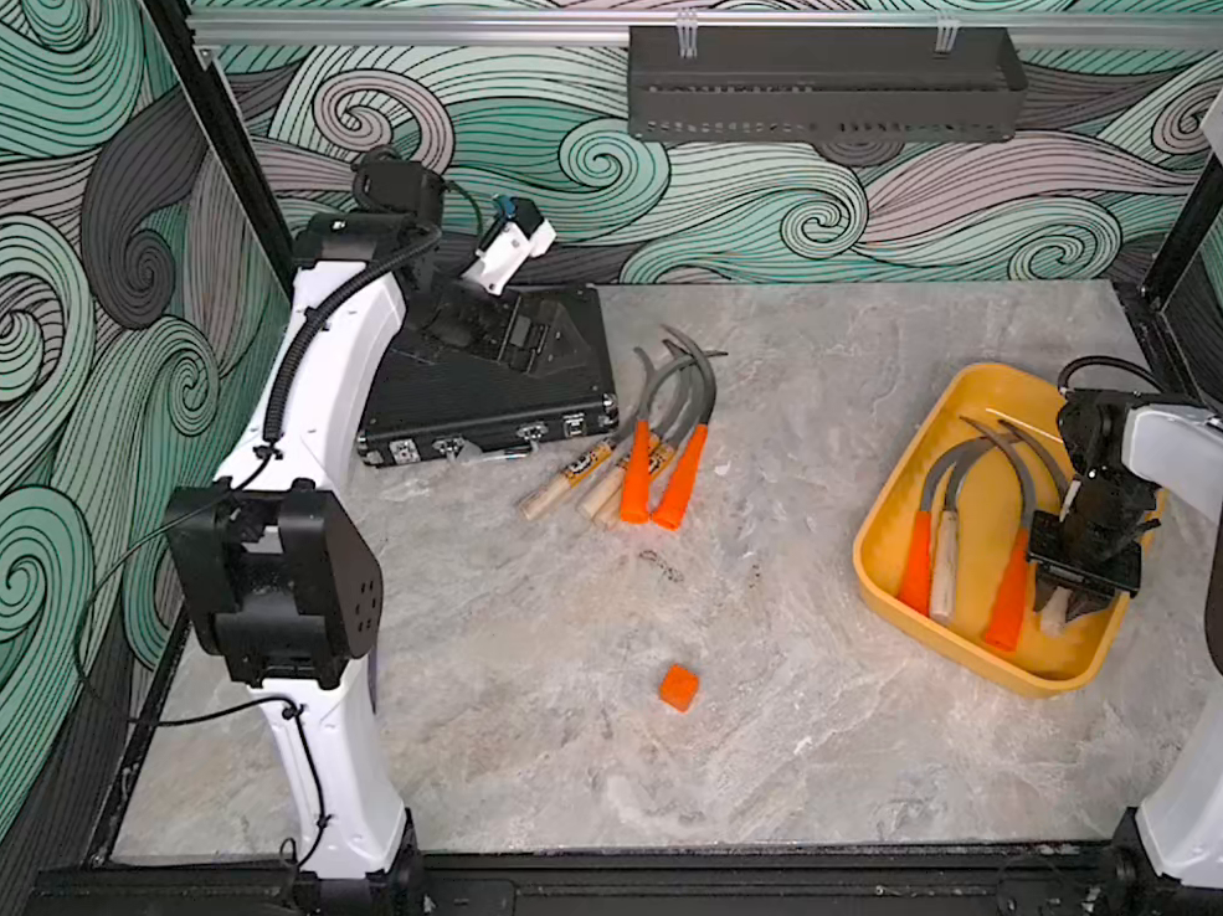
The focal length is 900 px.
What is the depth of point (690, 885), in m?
0.781
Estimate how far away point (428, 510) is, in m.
1.015
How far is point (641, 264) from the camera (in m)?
1.249
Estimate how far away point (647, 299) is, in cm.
123.0
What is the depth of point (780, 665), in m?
0.901
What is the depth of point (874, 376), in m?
1.135
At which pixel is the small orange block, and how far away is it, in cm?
(676, 689), 86.0 cm
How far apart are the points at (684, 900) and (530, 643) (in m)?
0.276
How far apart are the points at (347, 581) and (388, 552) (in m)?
0.483
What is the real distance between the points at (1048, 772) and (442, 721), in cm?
57.2
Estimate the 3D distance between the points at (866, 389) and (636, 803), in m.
0.552
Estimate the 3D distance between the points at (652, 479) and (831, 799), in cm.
37.5
